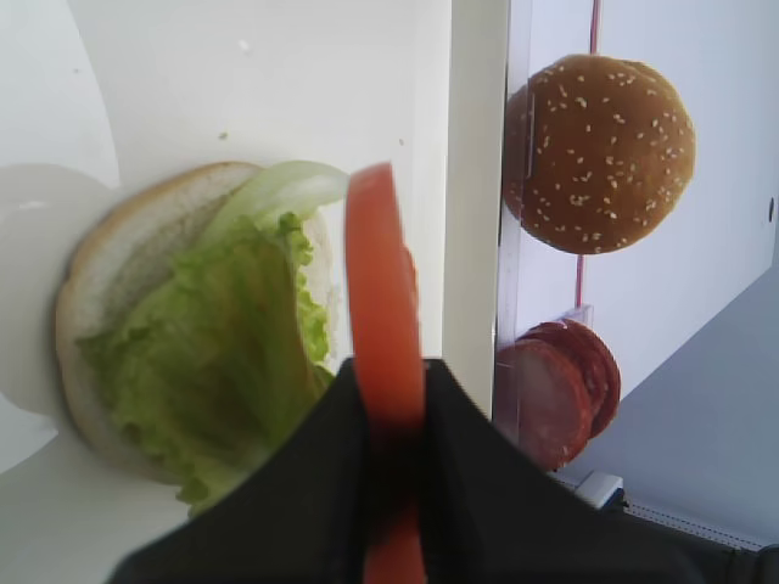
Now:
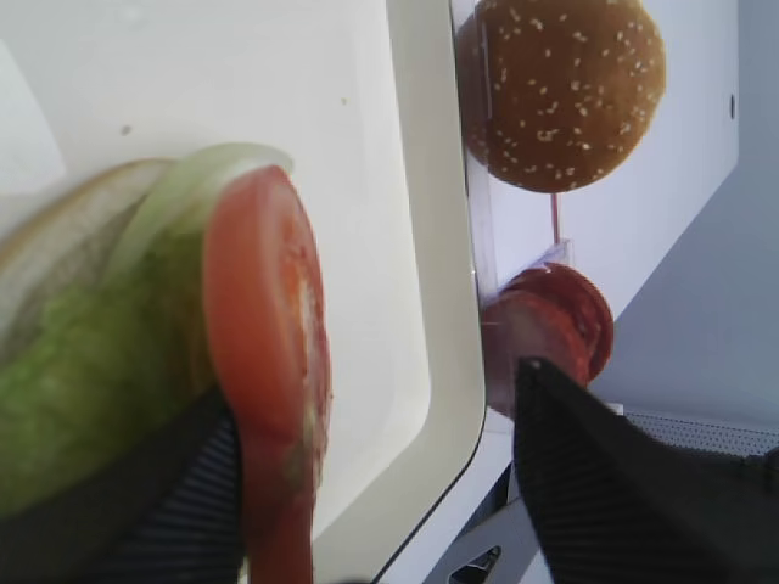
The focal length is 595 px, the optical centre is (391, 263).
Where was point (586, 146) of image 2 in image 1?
[613, 215]
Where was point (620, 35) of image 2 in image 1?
[655, 122]
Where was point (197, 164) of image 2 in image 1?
[280, 171]
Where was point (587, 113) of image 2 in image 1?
[617, 186]
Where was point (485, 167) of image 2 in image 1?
[518, 220]
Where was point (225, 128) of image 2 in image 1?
[301, 148]
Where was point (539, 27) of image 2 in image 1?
[583, 105]
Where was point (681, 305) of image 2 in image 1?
[697, 403]
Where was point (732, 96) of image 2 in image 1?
[771, 200]
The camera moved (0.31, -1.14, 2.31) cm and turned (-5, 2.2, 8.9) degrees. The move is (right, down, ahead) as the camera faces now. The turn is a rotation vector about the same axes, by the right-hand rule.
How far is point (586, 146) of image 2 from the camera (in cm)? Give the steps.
Match in image 1: (613, 215)
Lens distortion: small
With the camera's turn undone = (613, 215) rotated by (5, -2.2, -8.9) degrees = (576, 131)
Disparity in y = 131 − 146 = -15 px
Pixels from centre = 131 − 263 = -132 px
Depth = (focal length × move down − pixels from centre × move ahead) ÷ disparity = (595 × (-1.14) − (-132) × 2.31) ÷ (-15) = (-678.3 − (-304.92)) ÷ (-15) = -373.38 ÷ (-15) = 24.9 cm
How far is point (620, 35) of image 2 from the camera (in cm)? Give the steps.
Match in image 1: (655, 122)
Lens distortion: small
With the camera's turn undone = (655, 122) rotated by (5, -2.2, -8.9) degrees = (606, 30)
Disparity in x = 606 − 620 = -14 px
Pixels from centre = 606 − 391 = 215 px
Depth = (focal length × move right − pixels from centre × move ahead) ÷ disparity = (595 × 0.31 − 215 × 2.31) ÷ (-14) = (184.45 − 496.65) ÷ (-14) = -312.2 ÷ (-14) = 22.3 cm
